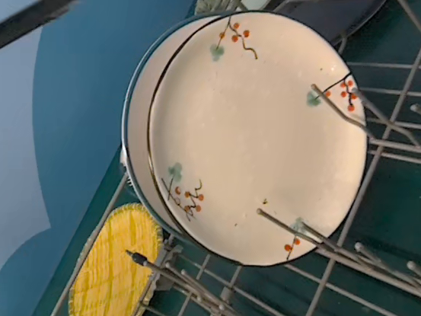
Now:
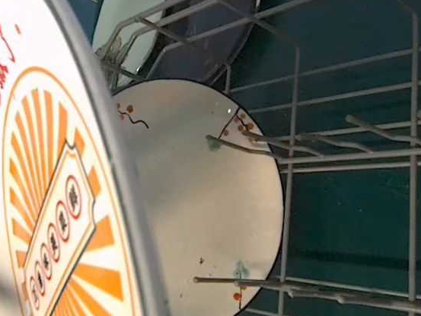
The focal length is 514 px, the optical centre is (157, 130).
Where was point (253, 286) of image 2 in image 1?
[307, 243]
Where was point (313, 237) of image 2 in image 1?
[379, 224]
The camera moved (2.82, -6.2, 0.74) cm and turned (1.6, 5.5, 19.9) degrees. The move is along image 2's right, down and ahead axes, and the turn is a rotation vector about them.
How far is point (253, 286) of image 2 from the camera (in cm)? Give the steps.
Match in image 1: (307, 243)
Lens distortion: small, but non-square pixels can throw off triangulation
Estimated depth ≈ 42.4 cm
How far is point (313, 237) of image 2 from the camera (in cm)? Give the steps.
Match in image 1: (379, 224)
Lens distortion: small, but non-square pixels can throw off triangulation
Estimated depth ≈ 44.7 cm
